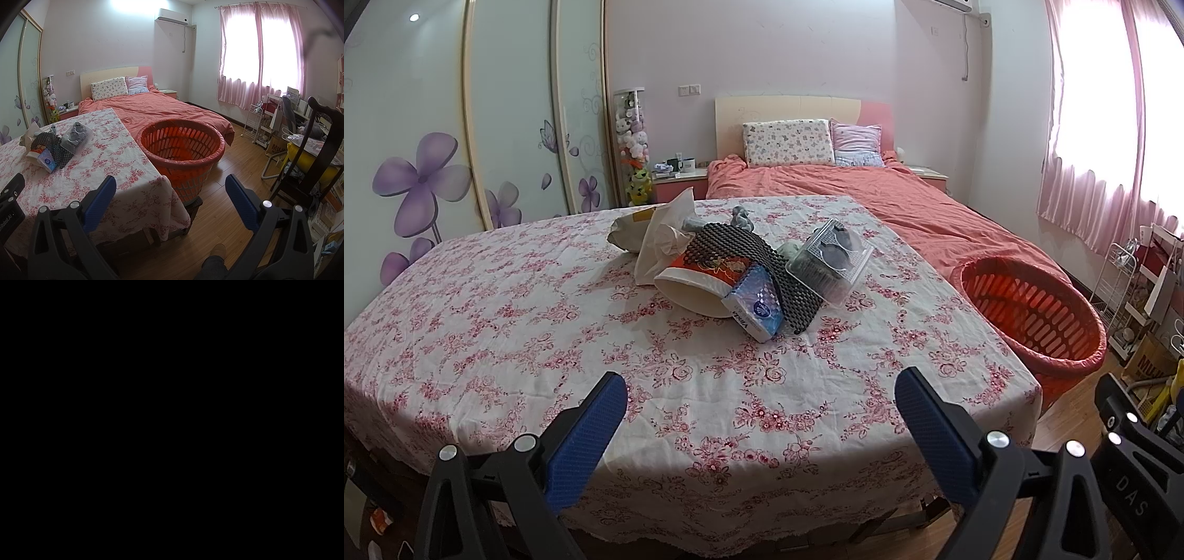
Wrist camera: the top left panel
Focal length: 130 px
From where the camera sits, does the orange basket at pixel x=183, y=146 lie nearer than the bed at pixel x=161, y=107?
yes
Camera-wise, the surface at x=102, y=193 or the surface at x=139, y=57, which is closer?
surface at x=102, y=193
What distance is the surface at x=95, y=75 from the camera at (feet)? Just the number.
6.4
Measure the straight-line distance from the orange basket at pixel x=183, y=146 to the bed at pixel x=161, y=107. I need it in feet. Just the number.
3.6
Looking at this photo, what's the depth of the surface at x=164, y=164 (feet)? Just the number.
1.0
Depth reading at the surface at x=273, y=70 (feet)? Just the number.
4.7
